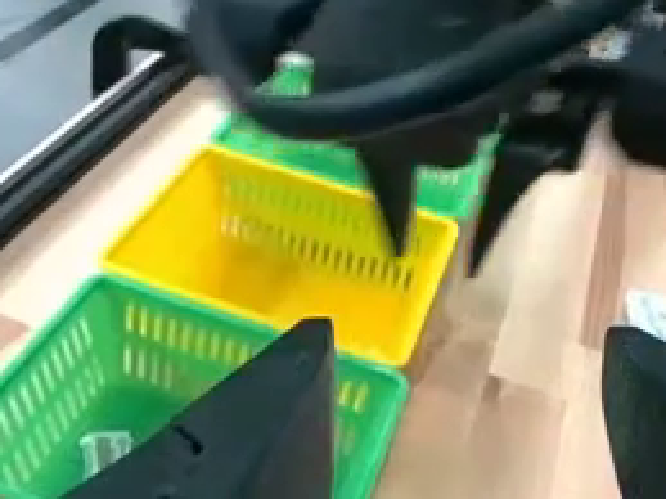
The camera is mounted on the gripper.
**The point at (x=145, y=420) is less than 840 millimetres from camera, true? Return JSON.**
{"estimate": true}

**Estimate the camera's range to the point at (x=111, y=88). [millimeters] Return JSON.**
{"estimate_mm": 582}

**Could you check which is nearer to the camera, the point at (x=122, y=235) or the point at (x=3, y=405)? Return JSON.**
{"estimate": "point at (x=3, y=405)"}

